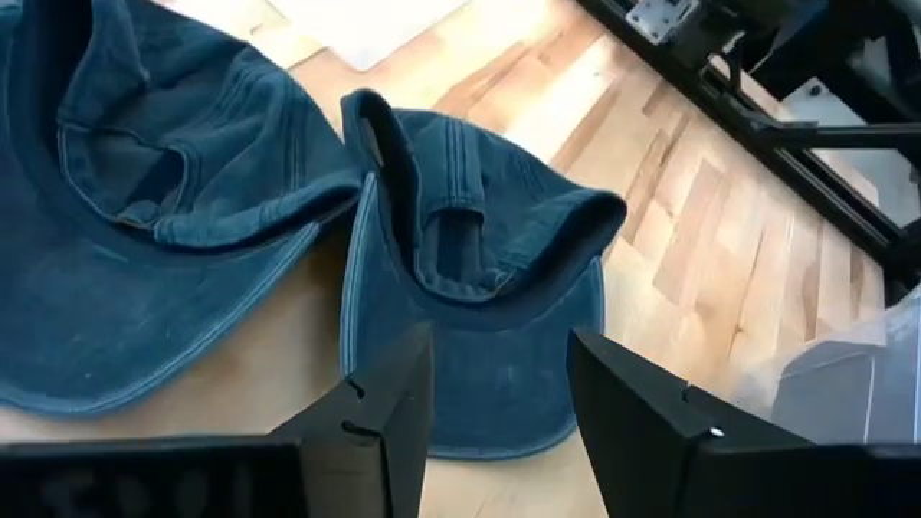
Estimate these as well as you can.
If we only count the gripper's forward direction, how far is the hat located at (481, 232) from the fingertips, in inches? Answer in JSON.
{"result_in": 8.1}
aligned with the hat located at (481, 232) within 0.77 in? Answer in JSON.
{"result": false}
